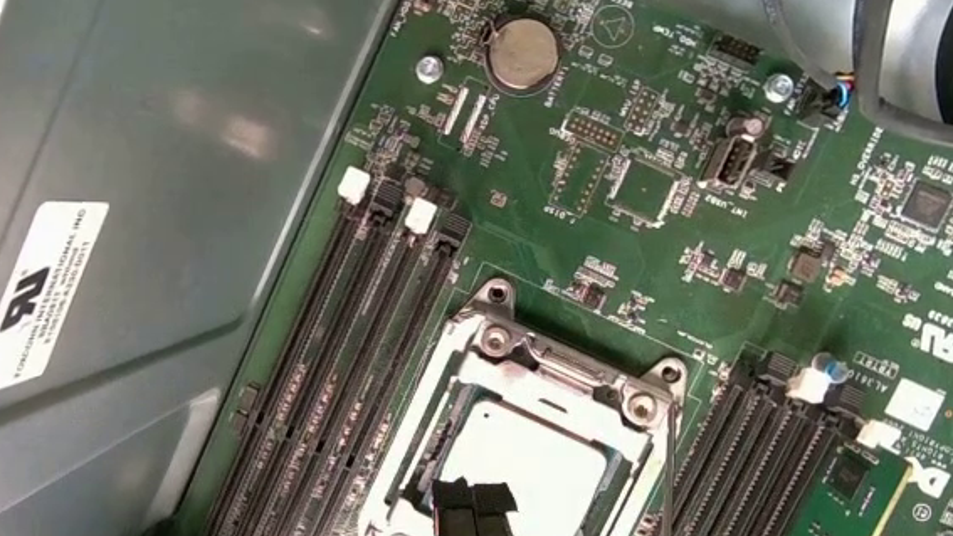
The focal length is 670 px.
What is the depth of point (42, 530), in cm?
14.1
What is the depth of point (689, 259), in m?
0.19
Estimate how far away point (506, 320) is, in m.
0.20
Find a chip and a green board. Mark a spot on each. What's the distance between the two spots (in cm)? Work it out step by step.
Chip: pixel (926, 207), depth ≈ 18.7 cm
Green board: pixel (639, 259), depth ≈ 19.5 cm
Gap across the image ≈ 8.1 cm
Depth gap = 19.5 - 18.7 = 0.8 cm
Straight-line distance = √(gap across the image² + depth gap²) = √(8.1² + 0.8²) = 8.1 cm
